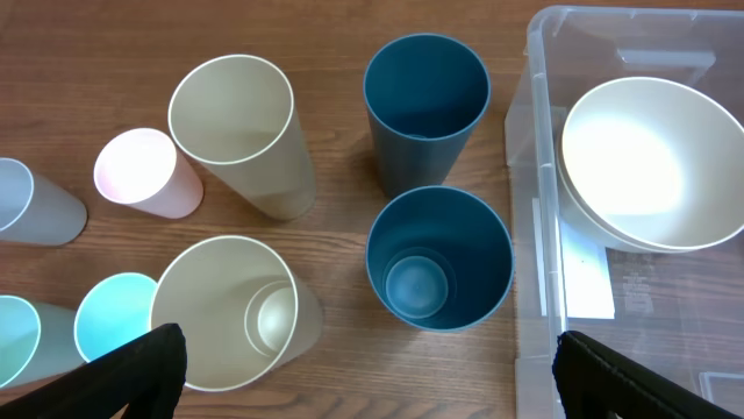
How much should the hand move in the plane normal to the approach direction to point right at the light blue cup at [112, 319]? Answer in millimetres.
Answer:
236 mm to the left, then 164 mm down
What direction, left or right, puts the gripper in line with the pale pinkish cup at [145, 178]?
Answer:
left
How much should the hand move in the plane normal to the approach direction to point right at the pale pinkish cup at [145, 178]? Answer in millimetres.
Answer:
222 mm to the left, then 60 mm down
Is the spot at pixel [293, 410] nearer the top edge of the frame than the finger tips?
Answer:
no
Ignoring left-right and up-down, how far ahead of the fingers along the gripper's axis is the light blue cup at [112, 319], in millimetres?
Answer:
188 mm
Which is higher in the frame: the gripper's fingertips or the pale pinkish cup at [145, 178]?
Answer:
the pale pinkish cup at [145, 178]
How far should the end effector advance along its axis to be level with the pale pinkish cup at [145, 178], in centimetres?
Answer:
27.0 cm
